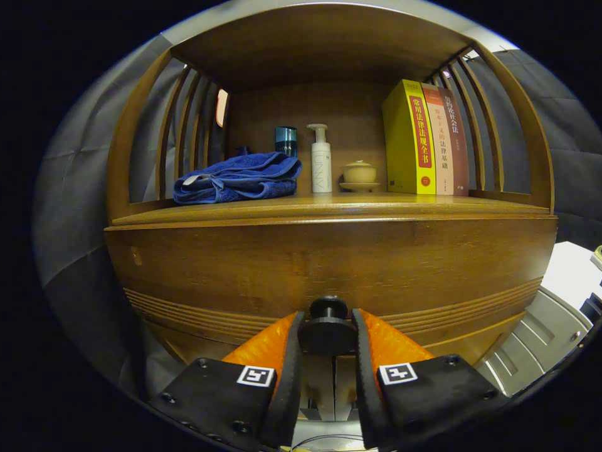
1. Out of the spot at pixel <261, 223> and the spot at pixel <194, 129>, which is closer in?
The spot at pixel <261, 223>.
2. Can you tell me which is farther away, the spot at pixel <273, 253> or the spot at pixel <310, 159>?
The spot at pixel <310, 159>.
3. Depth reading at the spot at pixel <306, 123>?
48.1 centimeters.
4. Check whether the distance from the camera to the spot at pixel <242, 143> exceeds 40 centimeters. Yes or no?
Yes.
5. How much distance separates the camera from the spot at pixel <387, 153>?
44.2 centimeters.
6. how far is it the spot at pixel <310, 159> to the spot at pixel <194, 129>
29.4 centimeters.
